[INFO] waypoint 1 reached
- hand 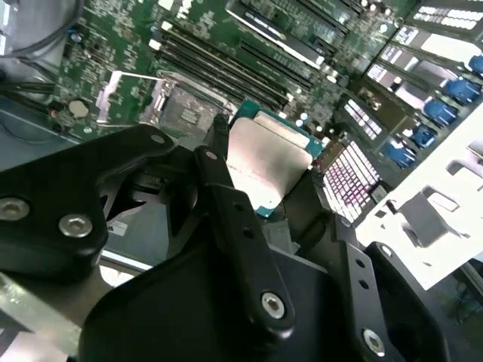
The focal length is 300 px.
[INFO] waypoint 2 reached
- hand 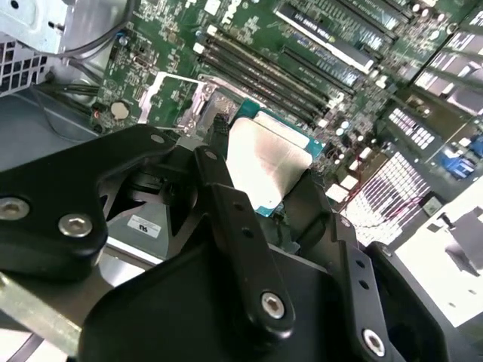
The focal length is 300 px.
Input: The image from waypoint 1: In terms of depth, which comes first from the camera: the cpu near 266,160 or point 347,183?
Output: The cpu near 266,160.
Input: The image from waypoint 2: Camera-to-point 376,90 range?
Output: 0.315 meters.
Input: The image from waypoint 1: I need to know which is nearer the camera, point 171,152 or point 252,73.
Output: Point 171,152.
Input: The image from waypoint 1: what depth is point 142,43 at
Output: 0.303 meters.
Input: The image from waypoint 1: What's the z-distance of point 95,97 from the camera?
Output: 0.332 meters.
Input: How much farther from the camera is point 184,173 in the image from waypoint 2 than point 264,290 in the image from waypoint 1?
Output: 0.042 meters.
